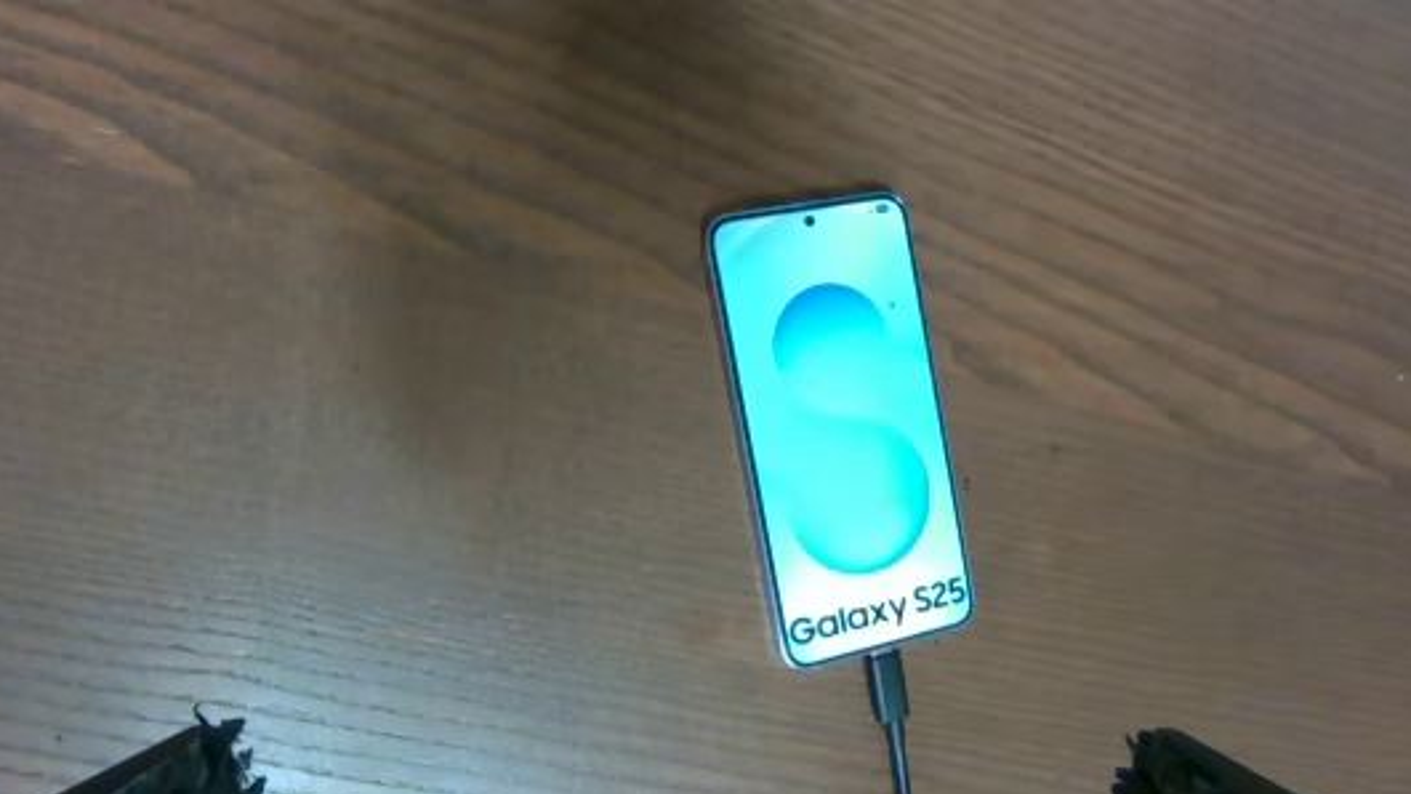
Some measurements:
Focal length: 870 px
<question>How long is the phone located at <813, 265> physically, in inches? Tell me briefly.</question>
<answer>Around 5.7 inches, longest side.</answer>
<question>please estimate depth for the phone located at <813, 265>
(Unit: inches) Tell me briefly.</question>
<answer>Around 10.8 inches.</answer>
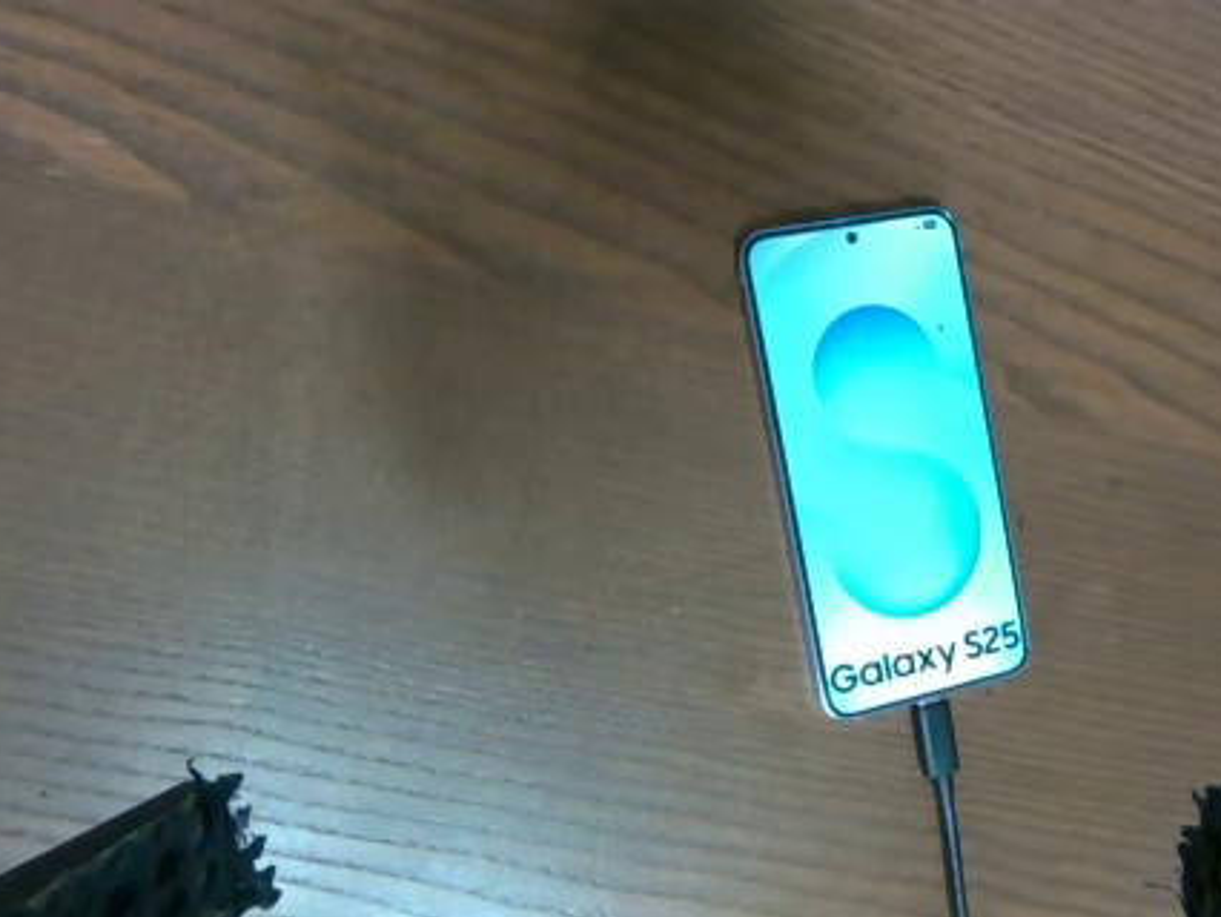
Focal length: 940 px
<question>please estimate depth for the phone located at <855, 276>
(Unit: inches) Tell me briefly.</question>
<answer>Around 10.8 inches.</answer>
